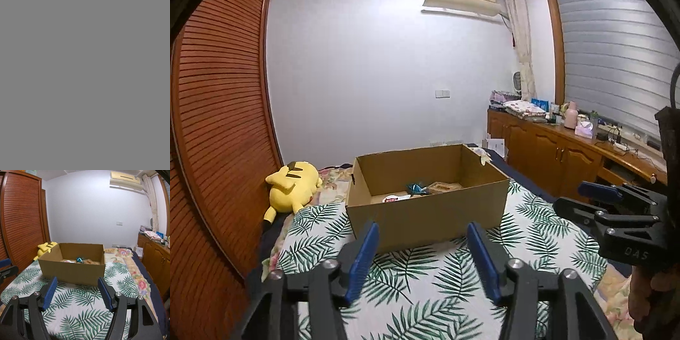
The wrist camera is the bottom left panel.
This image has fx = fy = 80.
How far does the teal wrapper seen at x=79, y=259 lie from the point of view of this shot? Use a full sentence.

The teal wrapper seen at x=79, y=259 appears at a camera distance of 53.8 cm.

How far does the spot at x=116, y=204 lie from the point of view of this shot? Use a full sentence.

The spot at x=116, y=204 appears at a camera distance of 161.5 cm.

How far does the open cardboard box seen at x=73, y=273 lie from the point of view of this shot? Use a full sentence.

The open cardboard box seen at x=73, y=273 appears at a camera distance of 33.2 cm.

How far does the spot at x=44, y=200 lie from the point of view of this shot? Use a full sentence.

The spot at x=44, y=200 appears at a camera distance of 170.6 cm.

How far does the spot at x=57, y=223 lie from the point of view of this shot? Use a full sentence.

The spot at x=57, y=223 appears at a camera distance of 207.9 cm.

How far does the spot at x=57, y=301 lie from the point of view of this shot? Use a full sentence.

The spot at x=57, y=301 appears at a camera distance of 26.9 cm.

